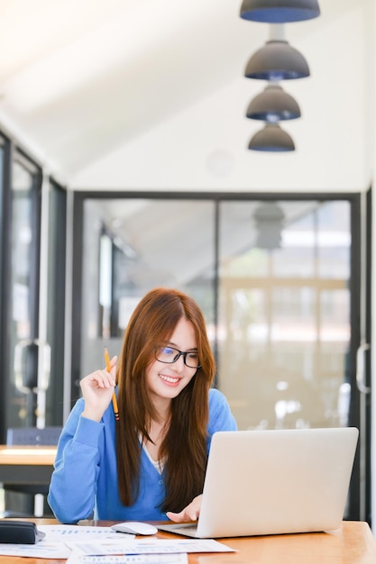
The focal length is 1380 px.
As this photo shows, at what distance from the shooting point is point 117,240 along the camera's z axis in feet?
33.6

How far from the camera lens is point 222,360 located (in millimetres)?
10067

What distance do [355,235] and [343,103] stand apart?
99 centimetres

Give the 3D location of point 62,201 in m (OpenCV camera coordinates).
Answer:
(-0.91, -0.59, 10.04)

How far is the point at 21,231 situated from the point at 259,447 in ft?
17.0

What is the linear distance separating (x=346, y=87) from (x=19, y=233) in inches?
126

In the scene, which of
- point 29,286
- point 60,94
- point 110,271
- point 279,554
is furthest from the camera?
point 110,271

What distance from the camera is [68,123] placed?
8145mm

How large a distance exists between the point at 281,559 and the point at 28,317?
225 inches

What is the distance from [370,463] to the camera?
9505 millimetres

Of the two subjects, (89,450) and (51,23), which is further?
(51,23)

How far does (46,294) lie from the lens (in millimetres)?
9310

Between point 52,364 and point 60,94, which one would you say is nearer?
point 60,94

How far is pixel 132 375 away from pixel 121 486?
295 mm

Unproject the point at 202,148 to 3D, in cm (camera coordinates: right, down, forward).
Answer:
(11, -98, 1011)

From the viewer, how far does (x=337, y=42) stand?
1017cm

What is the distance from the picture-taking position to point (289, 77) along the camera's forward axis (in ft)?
19.6

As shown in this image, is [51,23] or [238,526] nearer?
[238,526]

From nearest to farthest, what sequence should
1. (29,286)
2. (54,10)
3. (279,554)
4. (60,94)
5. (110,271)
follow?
1. (279,554)
2. (54,10)
3. (60,94)
4. (29,286)
5. (110,271)

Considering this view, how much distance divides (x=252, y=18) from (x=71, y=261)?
18.7ft

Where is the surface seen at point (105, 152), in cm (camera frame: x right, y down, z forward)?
(-60, -93, 990)

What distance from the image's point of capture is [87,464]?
3.51 m

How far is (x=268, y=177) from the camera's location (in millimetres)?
10046
